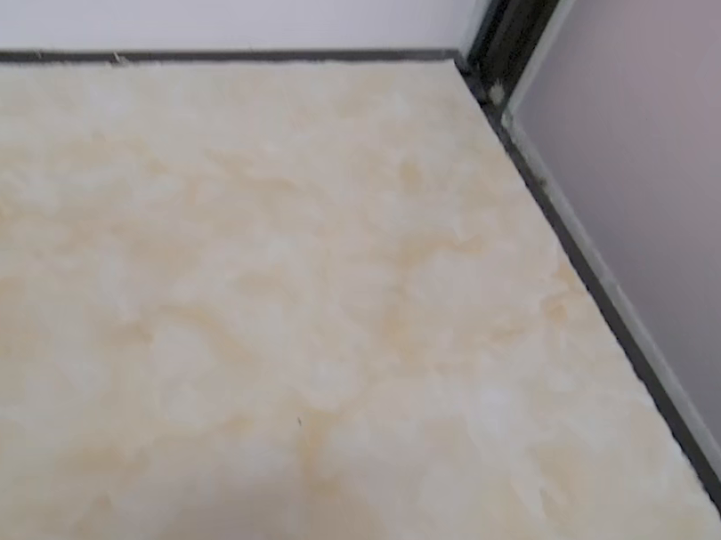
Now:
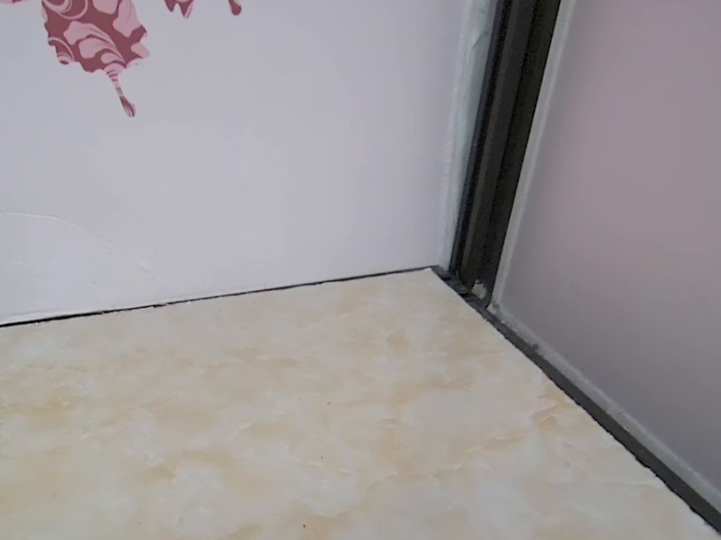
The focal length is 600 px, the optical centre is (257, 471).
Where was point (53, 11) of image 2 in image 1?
out of view
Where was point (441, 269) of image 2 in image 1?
[461, 57]
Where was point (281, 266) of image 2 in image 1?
[273, 21]
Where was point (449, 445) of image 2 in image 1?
[455, 330]
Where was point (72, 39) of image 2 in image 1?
out of view
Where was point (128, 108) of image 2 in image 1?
out of view
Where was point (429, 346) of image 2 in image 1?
[443, 185]
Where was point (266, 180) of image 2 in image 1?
out of view
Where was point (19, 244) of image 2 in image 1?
out of view
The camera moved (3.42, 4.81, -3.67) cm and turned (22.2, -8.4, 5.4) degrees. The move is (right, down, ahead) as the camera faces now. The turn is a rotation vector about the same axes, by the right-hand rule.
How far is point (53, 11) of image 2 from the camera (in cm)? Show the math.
In image 1: out of view, so can't triangulate
Depth ~ 37.1 cm
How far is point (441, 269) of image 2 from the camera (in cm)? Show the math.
In image 1: (461, 57)
Lens distortion: small, but non-square pixels can throw off triangulation
Depth ~ 51.2 cm
